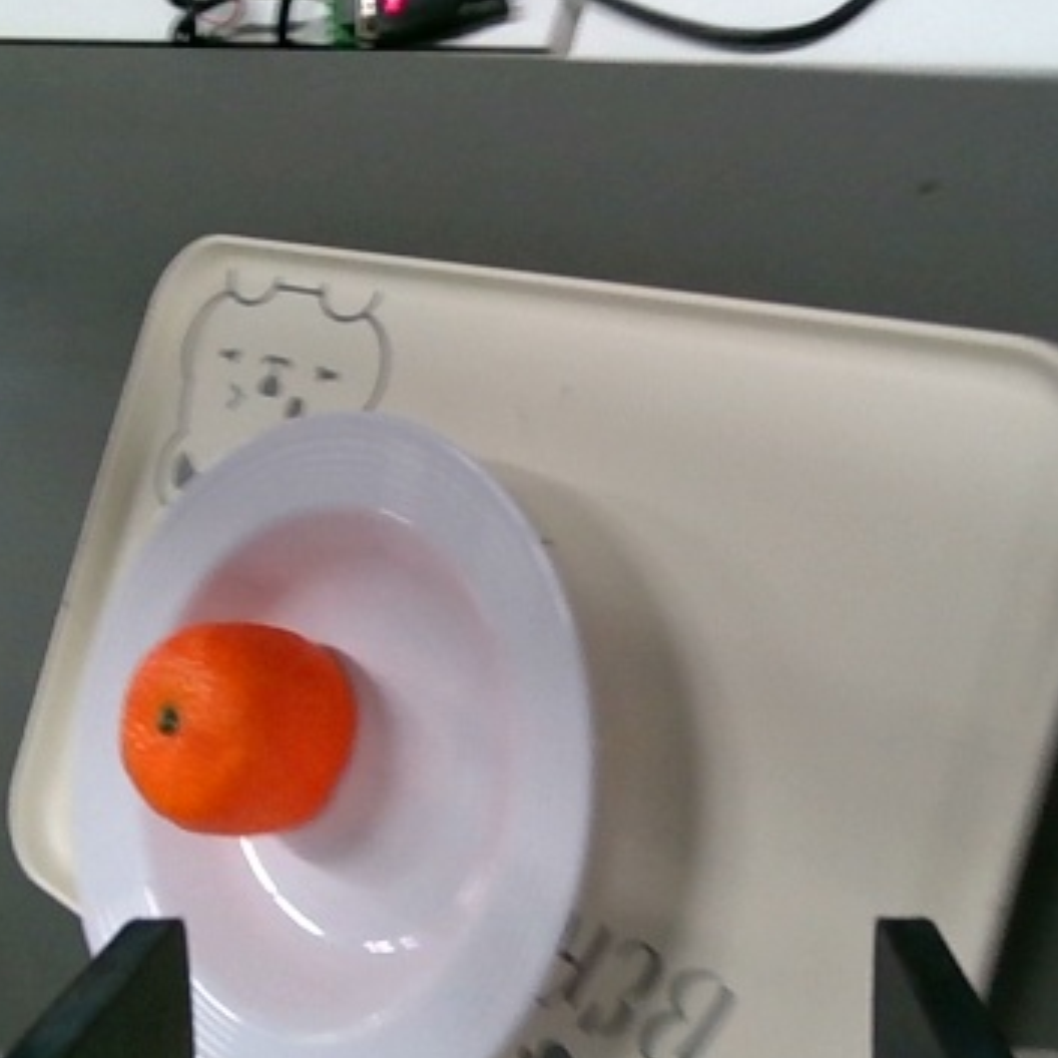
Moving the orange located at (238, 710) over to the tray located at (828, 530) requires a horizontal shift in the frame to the right.
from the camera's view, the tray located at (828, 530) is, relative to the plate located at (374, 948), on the right.
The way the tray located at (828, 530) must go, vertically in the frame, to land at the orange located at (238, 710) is down.
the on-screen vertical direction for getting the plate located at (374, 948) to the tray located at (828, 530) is up
